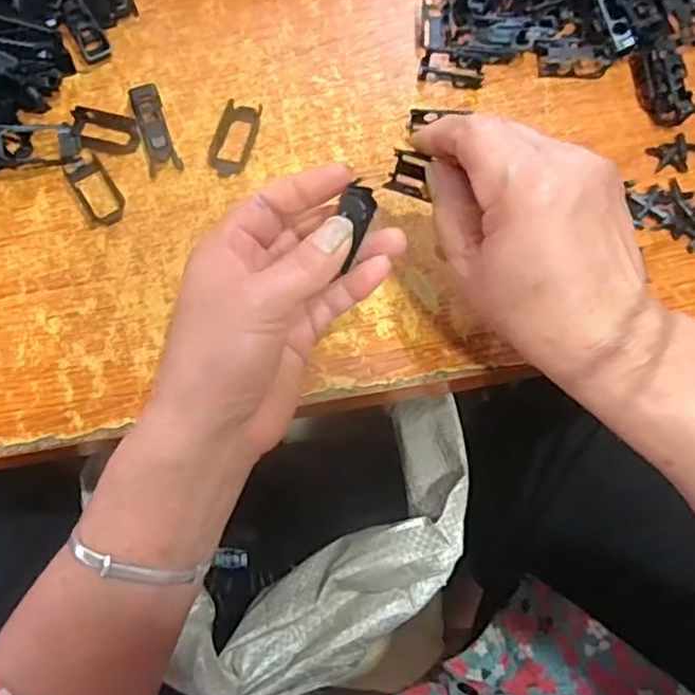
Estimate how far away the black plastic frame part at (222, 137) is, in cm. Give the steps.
Opposite edges: (246, 105), (220, 177)
Physical size ~ 4.7 cm
Size in the image = sqrt((246 - 220)**2 + (177 - 105)**2) = 77 px
Focal length ~ 620 px
Distance from the camera = focal length * physical size / size in the image = 620 * 4.7 / 77 = 37.8 cm
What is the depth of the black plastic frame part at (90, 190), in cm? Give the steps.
Opposite edges: (78, 158), (114, 223)
Physical size ~ 4.5 cm
Size in the image = sqrt((114 - 78)**2 + (223 - 158)**2) = 74 px
Distance from the camera = focal length * physical size / size in the image = 620 * 4.5 / 74 = 37.7 cm
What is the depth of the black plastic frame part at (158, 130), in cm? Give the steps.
Opposite edges: (141, 84), (165, 165)
Physical size ~ 5.2 cm
Size in the image = sqrt((165 - 141)**2 + (165 - 84)**2) = 84 px
Distance from the camera = focal length * physical size / size in the image = 620 * 5.2 / 84 = 38.4 cm
